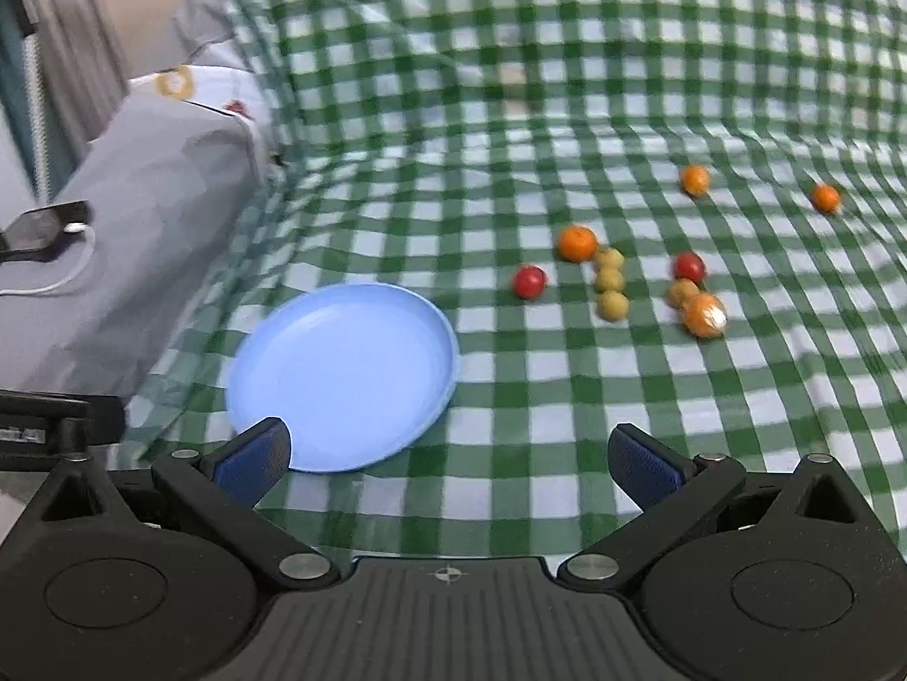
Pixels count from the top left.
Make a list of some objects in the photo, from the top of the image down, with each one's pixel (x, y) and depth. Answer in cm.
1. orange fruit: [695, 179], 51.9 cm
2. orange fruit: [826, 199], 47.1 cm
3. orange fruit: [576, 244], 47.3 cm
4. small yellow-brown fruit: [606, 257], 45.7 cm
5. red fruit: [689, 265], 43.2 cm
6. small yellow-brown fruit: [607, 279], 44.2 cm
7. red fruit: [529, 282], 45.1 cm
8. small yellow-brown fruit: [682, 290], 41.4 cm
9. small yellow-brown fruit: [613, 306], 41.7 cm
10. orange fruit: [704, 315], 38.0 cm
11. light blue plate: [355, 374], 41.1 cm

